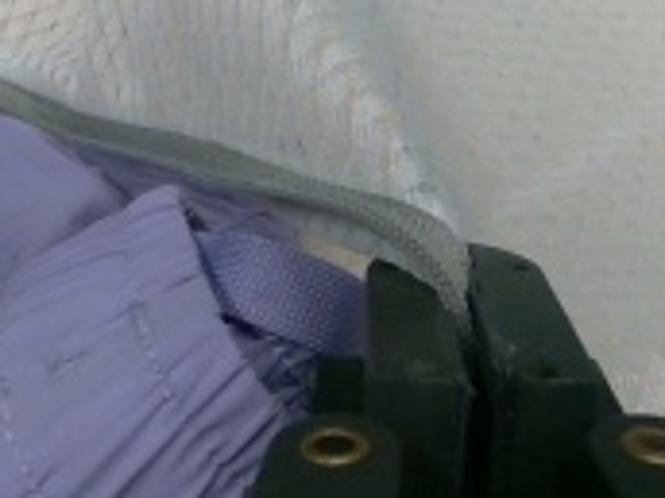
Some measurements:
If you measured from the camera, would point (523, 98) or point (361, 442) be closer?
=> Should be point (361, 442).
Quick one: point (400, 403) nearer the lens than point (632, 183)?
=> yes
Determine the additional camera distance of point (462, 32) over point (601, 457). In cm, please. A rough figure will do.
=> 16 cm, approximately.
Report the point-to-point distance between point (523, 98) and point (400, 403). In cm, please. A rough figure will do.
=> Close to 16 cm.
